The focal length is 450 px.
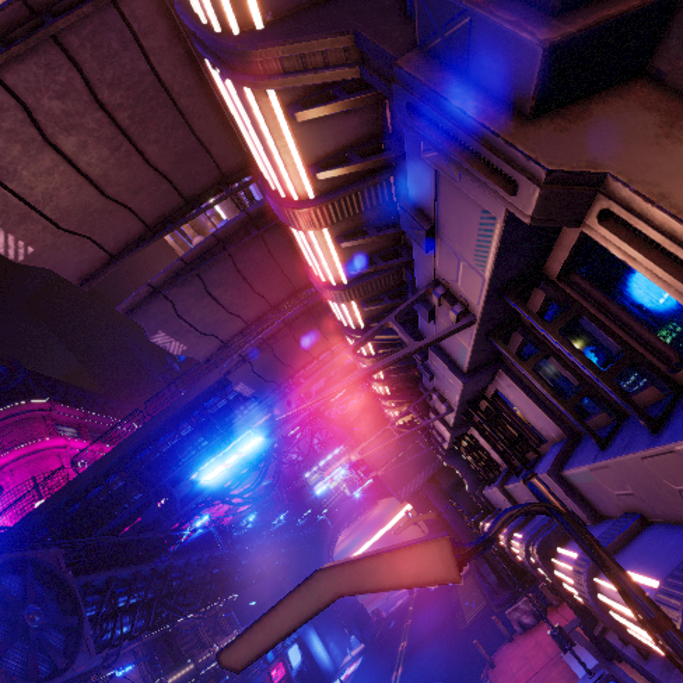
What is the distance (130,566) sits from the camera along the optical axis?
21.9 meters

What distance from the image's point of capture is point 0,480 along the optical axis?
40.9m

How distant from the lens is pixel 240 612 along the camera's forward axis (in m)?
55.5

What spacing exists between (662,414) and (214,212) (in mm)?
15361

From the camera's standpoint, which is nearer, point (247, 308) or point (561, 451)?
point (561, 451)

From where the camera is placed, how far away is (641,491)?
13.7 ft

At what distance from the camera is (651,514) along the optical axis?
4.34m

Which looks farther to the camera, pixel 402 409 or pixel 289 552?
pixel 289 552

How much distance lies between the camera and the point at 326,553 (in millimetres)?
59662

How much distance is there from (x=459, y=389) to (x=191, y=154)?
19.5 feet

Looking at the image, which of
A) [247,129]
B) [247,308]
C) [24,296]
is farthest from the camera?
[24,296]

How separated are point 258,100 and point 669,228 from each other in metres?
2.68

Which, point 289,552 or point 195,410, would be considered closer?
point 195,410

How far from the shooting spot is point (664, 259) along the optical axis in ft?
6.31

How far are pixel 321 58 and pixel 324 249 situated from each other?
250cm

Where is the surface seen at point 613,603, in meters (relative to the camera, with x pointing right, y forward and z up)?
(2.27, 4.00, -2.17)

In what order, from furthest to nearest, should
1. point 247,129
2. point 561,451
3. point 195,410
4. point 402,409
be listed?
point 195,410, point 402,409, point 561,451, point 247,129

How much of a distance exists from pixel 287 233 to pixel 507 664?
1906 cm

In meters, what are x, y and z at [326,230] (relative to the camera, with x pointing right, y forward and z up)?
(-0.16, 4.71, 1.20)

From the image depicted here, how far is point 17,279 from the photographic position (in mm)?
69061

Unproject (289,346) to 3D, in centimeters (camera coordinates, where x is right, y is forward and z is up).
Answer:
(-183, 1546, -12)

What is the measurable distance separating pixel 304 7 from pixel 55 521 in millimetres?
31844

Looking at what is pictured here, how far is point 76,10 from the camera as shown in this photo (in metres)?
4.73
